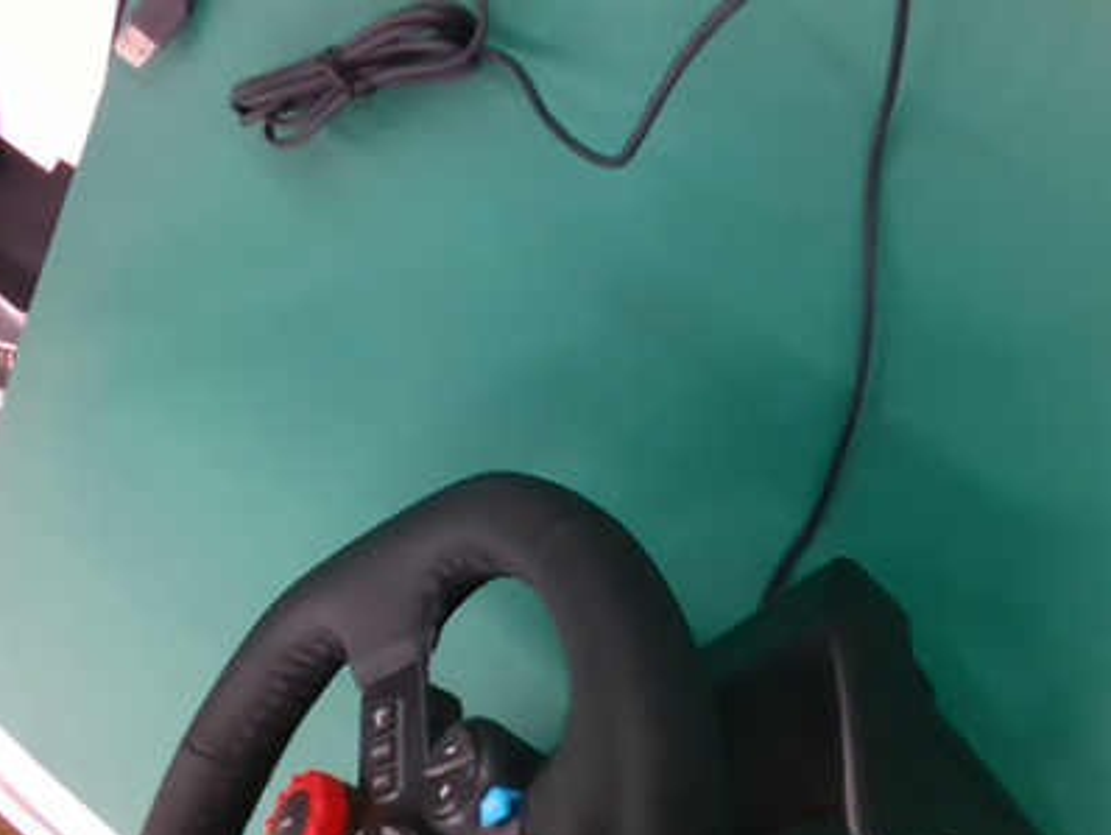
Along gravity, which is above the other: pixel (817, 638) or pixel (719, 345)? pixel (817, 638)
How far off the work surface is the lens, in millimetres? 400
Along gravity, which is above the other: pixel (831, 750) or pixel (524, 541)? pixel (524, 541)
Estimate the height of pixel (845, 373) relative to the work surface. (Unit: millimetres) 0
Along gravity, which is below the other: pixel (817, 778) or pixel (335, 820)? pixel (817, 778)
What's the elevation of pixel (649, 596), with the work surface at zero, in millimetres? 134
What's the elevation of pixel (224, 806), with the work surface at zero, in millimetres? 124
